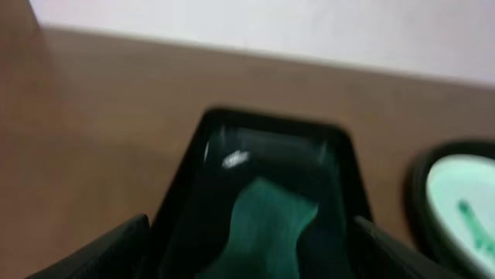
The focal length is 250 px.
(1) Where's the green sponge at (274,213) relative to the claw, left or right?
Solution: Right
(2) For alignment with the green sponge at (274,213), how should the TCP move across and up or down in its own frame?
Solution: 2.4 centimeters right and 9.3 centimeters down
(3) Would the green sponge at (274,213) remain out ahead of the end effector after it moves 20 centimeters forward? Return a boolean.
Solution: False
